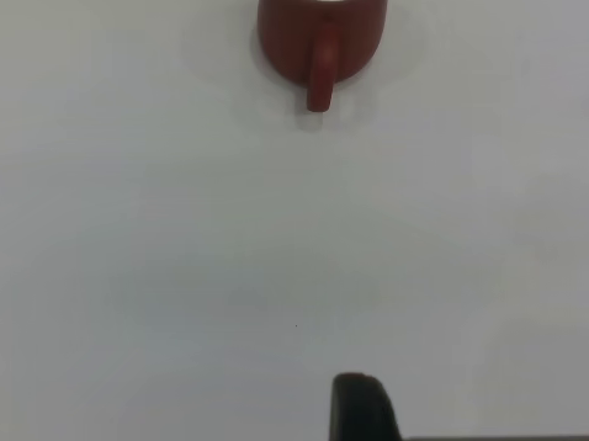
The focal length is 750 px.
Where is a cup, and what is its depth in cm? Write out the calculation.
Position in the image: (313, 40)
Edges: (258, 31), (382, 31)
Size in pixels = 382 − 258 = 124 px
True size ≈ 8.9 cm
Distance from the camera = focal length × true size ÷ size in pixels = 750 × 8.9 ÷ 124 = 53.8 cm
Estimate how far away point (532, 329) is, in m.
0.483
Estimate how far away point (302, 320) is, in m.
0.489
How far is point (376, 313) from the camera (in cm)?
49.0
